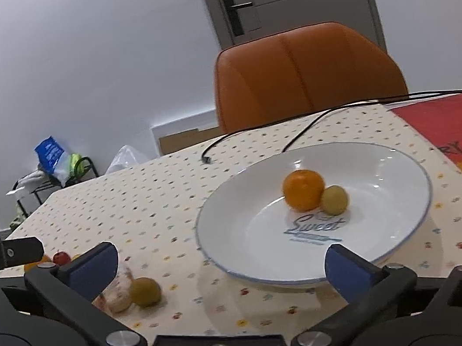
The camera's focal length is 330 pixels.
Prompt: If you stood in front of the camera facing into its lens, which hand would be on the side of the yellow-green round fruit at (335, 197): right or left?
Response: Left.

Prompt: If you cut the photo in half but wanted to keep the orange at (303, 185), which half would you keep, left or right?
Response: Right.

